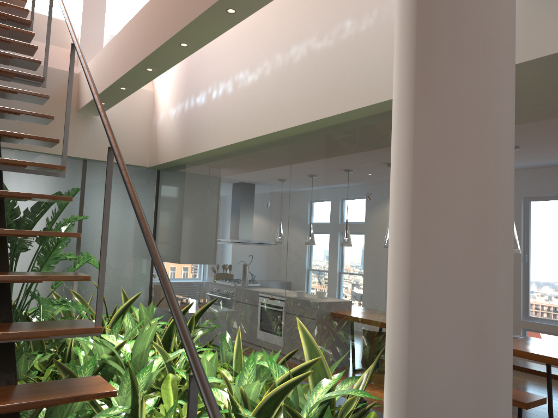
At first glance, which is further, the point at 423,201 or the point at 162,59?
the point at 162,59

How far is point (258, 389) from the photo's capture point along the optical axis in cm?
222

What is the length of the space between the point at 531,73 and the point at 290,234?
175 cm

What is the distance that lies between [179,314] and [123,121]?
13.6 ft

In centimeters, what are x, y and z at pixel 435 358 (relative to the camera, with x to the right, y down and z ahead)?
(38, 37, 119)

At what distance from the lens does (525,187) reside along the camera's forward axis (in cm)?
663

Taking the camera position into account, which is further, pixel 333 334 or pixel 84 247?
pixel 84 247

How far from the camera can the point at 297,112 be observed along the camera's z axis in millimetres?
3069

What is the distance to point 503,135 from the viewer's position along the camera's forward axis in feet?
4.06

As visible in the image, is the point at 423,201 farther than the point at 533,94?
No

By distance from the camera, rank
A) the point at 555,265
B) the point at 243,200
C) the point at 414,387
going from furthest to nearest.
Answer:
the point at 555,265 → the point at 243,200 → the point at 414,387

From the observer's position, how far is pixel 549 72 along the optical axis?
1.99m

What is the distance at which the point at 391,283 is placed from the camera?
1319 mm

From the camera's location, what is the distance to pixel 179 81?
15.2ft

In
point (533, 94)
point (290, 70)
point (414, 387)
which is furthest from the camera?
point (290, 70)

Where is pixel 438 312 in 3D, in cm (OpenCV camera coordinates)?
(39, 25, 119)

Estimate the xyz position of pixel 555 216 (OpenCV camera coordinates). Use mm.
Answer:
(3636, 97, 6366)

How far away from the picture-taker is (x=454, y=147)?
1.21 metres

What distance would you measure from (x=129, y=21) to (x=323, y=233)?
6.98 feet

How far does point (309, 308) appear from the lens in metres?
3.04

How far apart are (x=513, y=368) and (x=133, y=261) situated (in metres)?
4.10

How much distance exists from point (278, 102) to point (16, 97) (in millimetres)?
1620

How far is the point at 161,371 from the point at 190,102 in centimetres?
243
